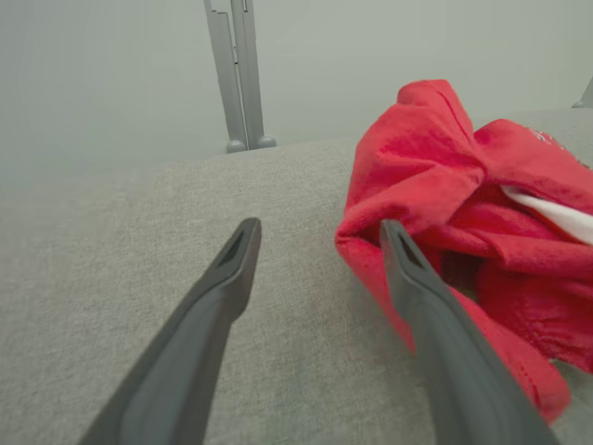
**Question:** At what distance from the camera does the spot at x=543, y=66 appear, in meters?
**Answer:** 0.696

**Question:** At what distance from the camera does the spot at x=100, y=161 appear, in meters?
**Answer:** 0.581

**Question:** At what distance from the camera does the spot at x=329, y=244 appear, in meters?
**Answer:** 0.207

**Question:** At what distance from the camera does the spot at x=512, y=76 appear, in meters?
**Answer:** 0.694

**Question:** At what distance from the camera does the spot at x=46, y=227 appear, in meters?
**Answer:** 0.233

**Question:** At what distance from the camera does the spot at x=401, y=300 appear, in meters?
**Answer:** 0.083

